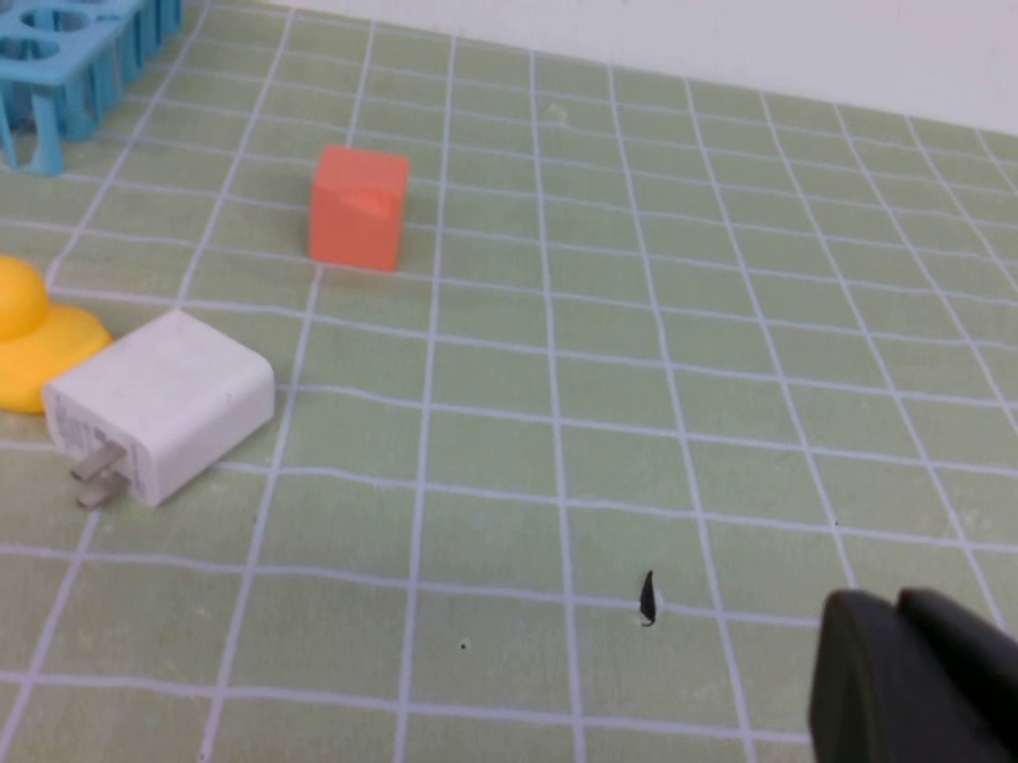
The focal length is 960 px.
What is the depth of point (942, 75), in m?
0.63
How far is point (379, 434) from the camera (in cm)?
34.2
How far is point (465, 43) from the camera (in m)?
0.61
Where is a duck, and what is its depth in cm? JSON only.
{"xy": [48, 337], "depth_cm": 31.5}
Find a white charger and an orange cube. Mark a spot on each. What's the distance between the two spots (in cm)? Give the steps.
White charger: pixel (161, 404), depth ≈ 29.4 cm
Orange cube: pixel (358, 189), depth ≈ 39.4 cm
Difference in the image plane ≈ 9.8 cm
Depth difference = 39.4 - 29.4 = 10.0 cm
Total distance = sqrt(difference in the image plane^2 + depth difference^2) = sqrt(9.8^2 + 10.0^2) = 14.0 cm
